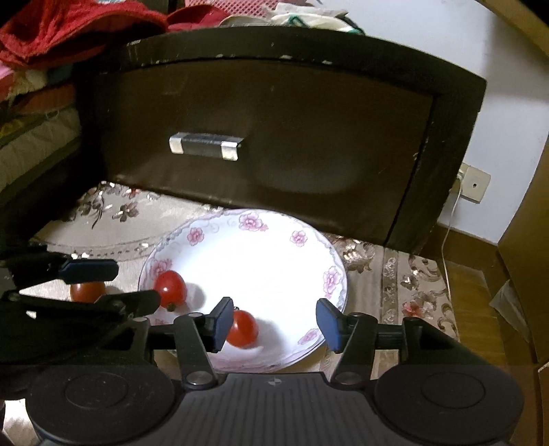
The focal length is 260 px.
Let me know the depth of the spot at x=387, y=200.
About 9.7 in.
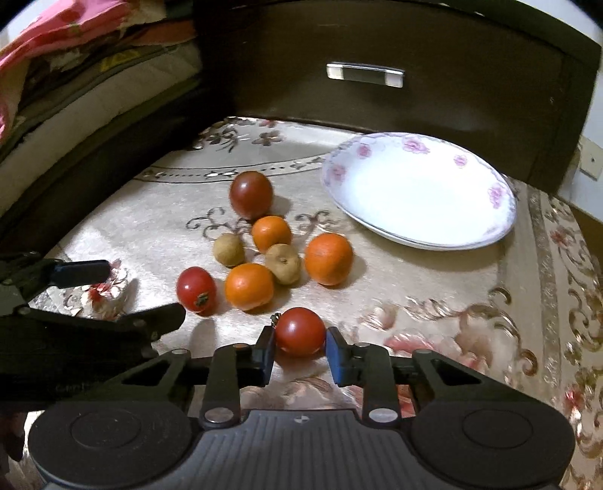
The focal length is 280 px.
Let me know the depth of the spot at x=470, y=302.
About 6.8 in.
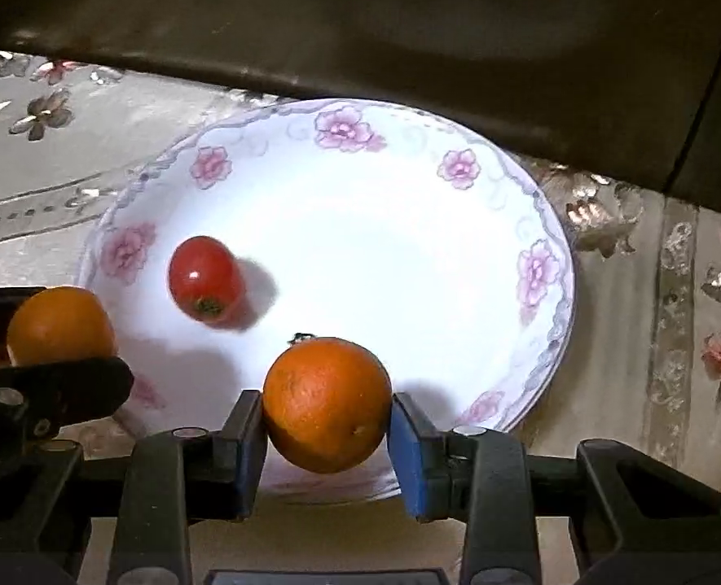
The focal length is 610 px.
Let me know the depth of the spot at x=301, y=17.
About 10.5 in.
